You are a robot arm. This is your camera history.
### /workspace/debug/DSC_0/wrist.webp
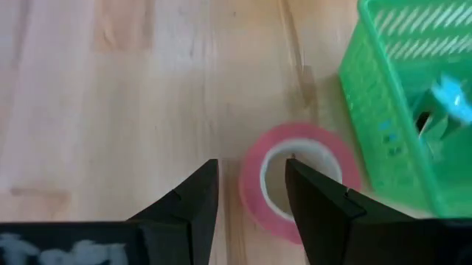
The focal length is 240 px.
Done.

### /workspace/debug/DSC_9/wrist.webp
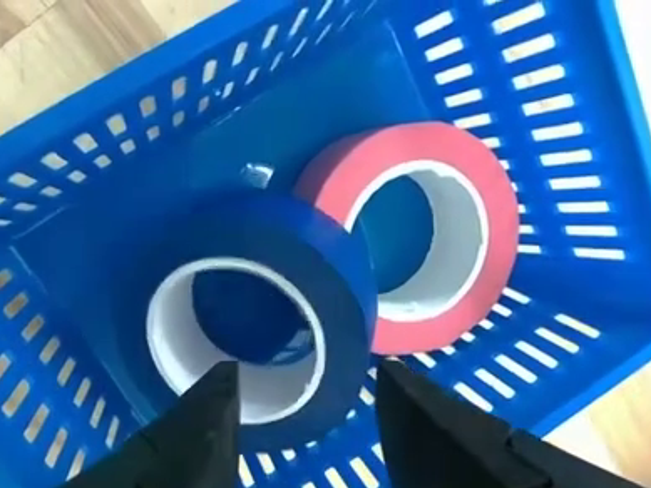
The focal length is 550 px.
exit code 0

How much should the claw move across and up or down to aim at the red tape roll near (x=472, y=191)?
4.3cm to the right, then 3.2cm up
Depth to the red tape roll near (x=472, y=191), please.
14.4cm
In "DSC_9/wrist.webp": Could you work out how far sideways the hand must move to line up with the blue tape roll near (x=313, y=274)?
0.1cm to the left
